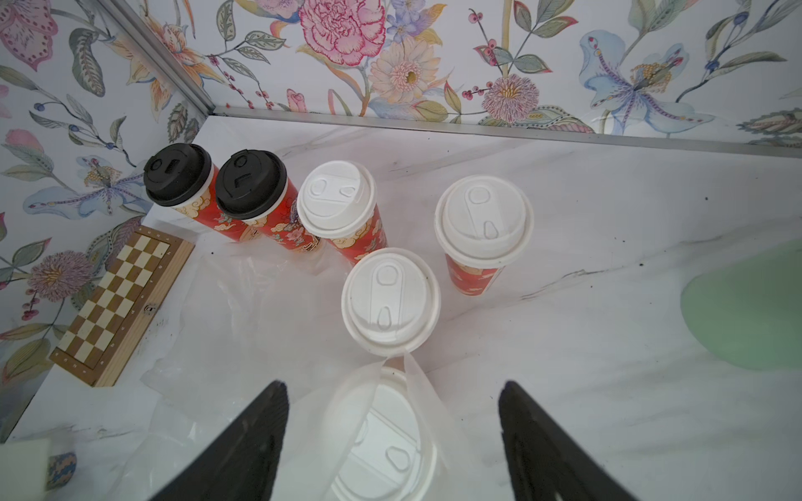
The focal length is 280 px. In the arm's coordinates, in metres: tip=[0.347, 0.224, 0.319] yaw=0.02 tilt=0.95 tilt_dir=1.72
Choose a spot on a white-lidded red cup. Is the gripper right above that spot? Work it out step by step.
White-lidded red cup: at (335, 200)
Spot straight below the gripper: (436, 396)
Error right in the image ~ -0.083 m
Error up in the image ~ 0.168 m
Image right, in the arm's axes = (cos(yaw), sin(yaw)) = (cos(0.02), sin(0.02)) = (1.000, 0.020)
Image up, in the arm's axes = (-sin(yaw), cos(yaw)) = (-0.020, 1.000)
Move = error right * image right + error up * image up = -0.083 * (1.000, 0.020) + 0.168 * (-0.020, 1.000) = (-0.086, 0.166) m
New position = tip + move = (0.347, 0.224) + (-0.086, 0.166) = (0.261, 0.390) m
Distance to move = sqrt((-0.086)**2 + 0.166**2) = 0.187 m
Lined up (within 0.02 m)? 0.187 >= 0.02, so no
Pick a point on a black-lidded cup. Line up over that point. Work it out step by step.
Black-lidded cup: at (177, 173)
Spot straight below the gripper: (436, 396)
Error right in the image ~ -0.295 m
Error up in the image ~ 0.229 m
Image right, in the arm's axes = (cos(yaw), sin(yaw)) = (cos(0.02), sin(0.02)) = (1.000, 0.020)
Image up, in the arm's axes = (-sin(yaw), cos(yaw)) = (-0.020, 1.000)
Move = error right * image right + error up * image up = -0.295 * (1.000, 0.020) + 0.229 * (-0.020, 1.000) = (-0.300, 0.223) m
New position = tip + move = (0.347, 0.224) + (-0.300, 0.223) = (0.047, 0.447) m
Distance to move = sqrt((-0.300)**2 + 0.223**2) = 0.374 m
Lined up to begin with (within 0.02 m)? 0.374 >= 0.02, so no
